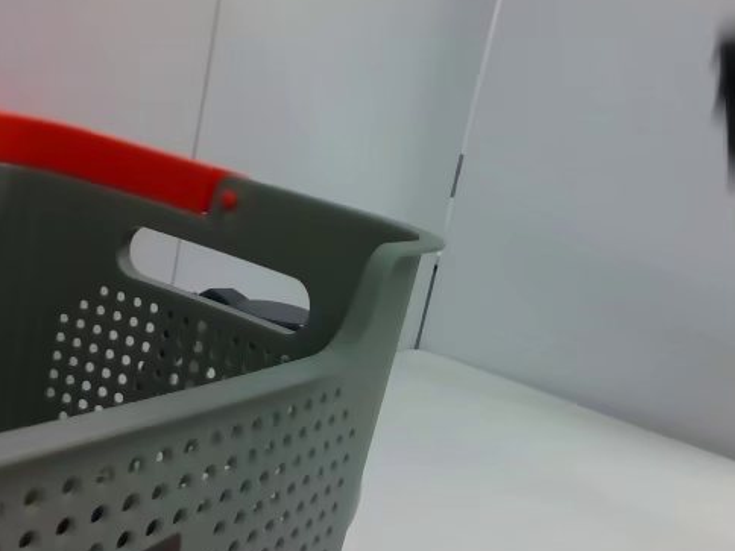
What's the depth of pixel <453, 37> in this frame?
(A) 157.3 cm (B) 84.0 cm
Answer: (B) 84.0 cm
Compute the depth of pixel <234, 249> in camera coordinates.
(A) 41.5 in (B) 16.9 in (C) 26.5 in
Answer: (B) 16.9 in
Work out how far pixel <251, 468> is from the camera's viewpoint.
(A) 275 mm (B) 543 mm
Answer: (A) 275 mm
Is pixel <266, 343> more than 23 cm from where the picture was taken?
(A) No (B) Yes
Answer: (B) Yes
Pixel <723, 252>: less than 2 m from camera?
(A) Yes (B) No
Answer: (A) Yes
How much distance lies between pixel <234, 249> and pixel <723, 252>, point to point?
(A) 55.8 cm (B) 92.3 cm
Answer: (A) 55.8 cm
